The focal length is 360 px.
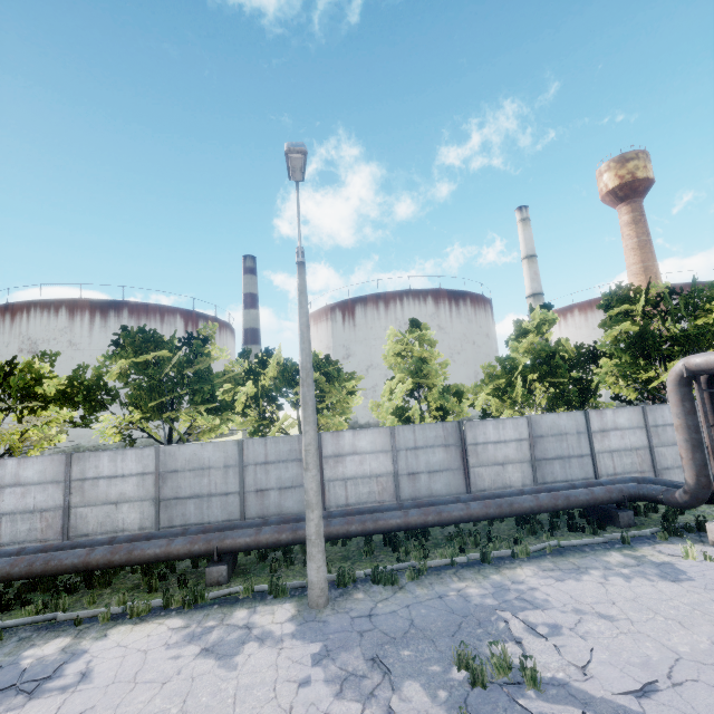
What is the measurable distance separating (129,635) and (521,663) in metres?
7.98

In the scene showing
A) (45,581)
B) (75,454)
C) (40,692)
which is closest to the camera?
(40,692)

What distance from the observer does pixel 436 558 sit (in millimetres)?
10555

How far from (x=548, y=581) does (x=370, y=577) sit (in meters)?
4.37

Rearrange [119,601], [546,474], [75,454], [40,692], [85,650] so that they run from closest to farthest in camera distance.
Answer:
[40,692] < [85,650] < [119,601] < [75,454] < [546,474]

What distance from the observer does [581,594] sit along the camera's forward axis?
26.6ft

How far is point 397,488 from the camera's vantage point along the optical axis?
13.9 meters

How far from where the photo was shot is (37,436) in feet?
63.1

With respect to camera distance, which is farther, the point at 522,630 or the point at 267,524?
the point at 267,524

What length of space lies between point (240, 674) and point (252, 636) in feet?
3.59

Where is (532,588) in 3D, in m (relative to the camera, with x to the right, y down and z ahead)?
(4.18, 5.51, 8.50)

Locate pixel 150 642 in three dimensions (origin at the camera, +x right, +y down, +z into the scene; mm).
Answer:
(-4357, 6001, 7516)

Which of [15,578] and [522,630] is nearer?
[522,630]

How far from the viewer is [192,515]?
12.7m

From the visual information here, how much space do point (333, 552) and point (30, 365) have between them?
17.0 metres

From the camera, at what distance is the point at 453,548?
1041 centimetres

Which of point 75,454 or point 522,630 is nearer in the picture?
point 522,630

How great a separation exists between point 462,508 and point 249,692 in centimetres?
738

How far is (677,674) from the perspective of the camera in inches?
223

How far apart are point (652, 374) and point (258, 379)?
21706 mm

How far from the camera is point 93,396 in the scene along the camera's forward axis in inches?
568

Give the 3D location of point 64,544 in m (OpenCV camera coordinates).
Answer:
(-8.51, 5.46, 10.38)

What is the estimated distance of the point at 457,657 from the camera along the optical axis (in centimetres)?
602
